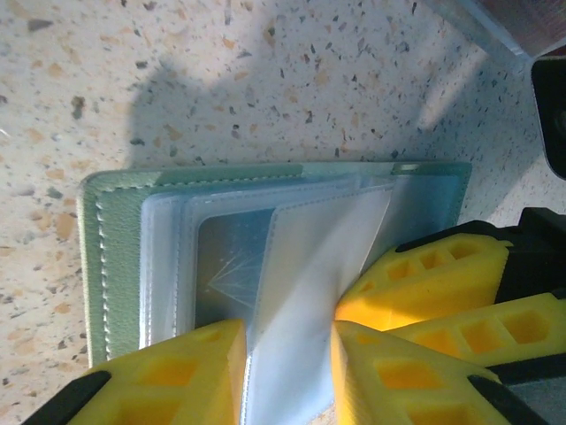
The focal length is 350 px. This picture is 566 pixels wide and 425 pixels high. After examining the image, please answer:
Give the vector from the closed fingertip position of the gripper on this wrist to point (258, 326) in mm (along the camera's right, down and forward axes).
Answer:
(-9, 1, 12)

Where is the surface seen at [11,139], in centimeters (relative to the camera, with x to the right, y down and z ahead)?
(-5.0, -1.3, 6.2)

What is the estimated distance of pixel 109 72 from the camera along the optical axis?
2.66 inches

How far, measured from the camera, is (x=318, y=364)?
13.4 centimetres

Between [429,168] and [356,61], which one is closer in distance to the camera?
[356,61]

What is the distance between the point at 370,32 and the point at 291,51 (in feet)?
0.100

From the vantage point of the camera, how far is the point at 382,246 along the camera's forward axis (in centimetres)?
13.9

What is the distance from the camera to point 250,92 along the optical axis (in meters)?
0.087

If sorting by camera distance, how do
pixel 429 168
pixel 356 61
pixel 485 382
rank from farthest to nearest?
pixel 429 168, pixel 356 61, pixel 485 382

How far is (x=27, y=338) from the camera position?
0.075m

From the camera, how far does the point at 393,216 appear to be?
0.137m

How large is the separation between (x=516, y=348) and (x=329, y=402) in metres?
0.092

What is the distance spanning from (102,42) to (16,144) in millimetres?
25

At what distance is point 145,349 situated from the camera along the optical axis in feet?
0.240

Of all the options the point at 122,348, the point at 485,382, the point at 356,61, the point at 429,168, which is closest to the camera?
the point at 485,382

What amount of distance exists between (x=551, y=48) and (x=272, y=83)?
0.436 ft

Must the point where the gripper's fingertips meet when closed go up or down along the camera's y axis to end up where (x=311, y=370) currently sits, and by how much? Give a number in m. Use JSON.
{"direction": "down", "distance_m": 0.027}

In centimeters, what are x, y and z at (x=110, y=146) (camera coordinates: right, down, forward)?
(-3.6, -1.4, 7.2)

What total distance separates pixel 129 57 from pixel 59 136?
0.021 m

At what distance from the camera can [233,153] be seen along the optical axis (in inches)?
3.53

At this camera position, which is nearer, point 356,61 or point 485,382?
point 485,382

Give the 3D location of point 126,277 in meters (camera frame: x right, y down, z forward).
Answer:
(-0.035, 0.015, 0.078)

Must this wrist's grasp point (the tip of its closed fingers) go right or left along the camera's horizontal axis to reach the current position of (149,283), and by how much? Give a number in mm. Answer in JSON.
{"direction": "left", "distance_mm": 32}

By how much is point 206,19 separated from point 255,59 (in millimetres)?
15

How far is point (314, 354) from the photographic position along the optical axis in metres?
0.129

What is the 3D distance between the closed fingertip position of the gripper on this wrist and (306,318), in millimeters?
27

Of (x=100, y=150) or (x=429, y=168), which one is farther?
(x=429, y=168)
